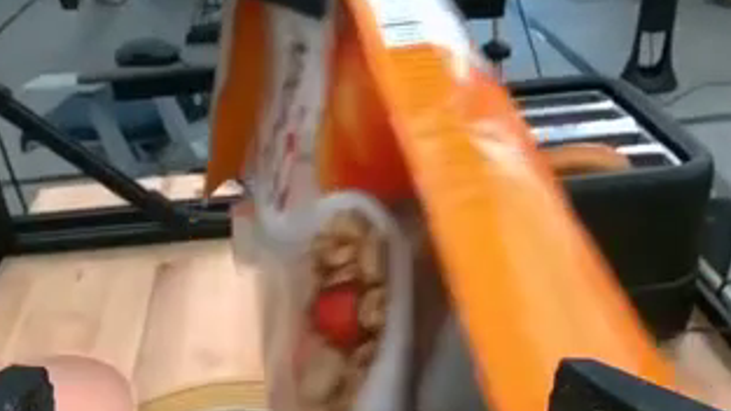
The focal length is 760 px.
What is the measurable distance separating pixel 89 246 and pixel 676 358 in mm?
625

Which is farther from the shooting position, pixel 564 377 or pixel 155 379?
pixel 155 379

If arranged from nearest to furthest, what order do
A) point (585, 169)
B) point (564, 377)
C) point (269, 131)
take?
point (564, 377)
point (269, 131)
point (585, 169)

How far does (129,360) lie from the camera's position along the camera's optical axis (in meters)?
0.692

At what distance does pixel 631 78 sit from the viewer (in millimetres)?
3683

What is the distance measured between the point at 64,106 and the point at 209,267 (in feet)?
4.577

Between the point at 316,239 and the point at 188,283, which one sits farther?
the point at 188,283

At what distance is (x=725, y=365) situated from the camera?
0.680 m

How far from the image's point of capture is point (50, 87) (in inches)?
72.92

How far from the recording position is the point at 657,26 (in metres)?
3.621

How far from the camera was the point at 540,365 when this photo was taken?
15.6cm

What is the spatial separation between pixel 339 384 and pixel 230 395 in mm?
407

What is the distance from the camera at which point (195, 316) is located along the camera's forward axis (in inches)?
29.66

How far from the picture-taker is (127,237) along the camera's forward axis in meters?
0.875

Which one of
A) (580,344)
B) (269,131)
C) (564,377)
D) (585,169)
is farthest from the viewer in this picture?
(585,169)

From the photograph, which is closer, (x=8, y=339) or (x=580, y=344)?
(x=580, y=344)

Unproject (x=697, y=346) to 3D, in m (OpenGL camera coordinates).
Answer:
(0.281, -0.123, -0.701)

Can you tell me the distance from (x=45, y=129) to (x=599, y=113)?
22.33 inches

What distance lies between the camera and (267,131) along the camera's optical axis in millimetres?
357

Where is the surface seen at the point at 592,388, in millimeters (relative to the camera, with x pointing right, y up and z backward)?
(29, -24, -103)

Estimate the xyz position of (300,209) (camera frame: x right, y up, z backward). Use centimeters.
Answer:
(-2.8, -0.2, -31.4)

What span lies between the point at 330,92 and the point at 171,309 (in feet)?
1.730

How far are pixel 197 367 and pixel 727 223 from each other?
541 millimetres
